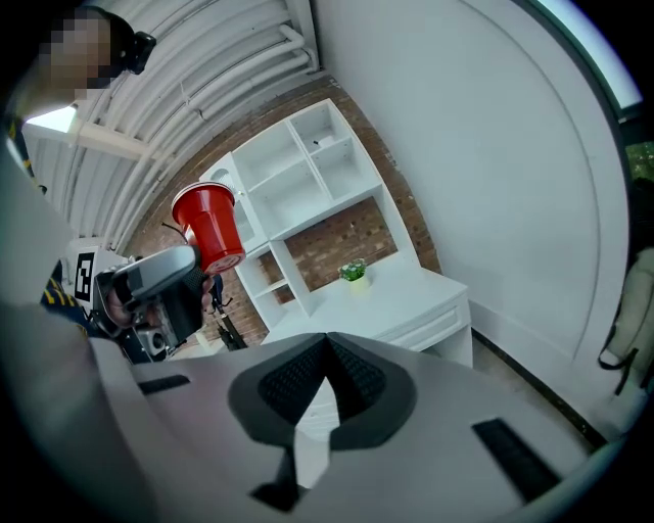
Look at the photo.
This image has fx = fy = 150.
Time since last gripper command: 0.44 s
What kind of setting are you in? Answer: An indoor room with white furniture
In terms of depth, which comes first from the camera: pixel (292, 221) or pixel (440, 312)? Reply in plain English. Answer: Of pixel (440, 312) and pixel (292, 221), the one nearer the lens is pixel (440, 312).
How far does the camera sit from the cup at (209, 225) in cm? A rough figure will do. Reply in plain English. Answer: The depth of the cup at (209, 225) is 13 centimetres.
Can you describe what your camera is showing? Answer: A person with a blurred face is at the left near a handheld device and a red cup, with a white desk and shelving unit holding a small green plant behind, and dark gripper jaws in the foreground.
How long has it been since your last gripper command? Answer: It has been 0.44 s since my last gripper command.
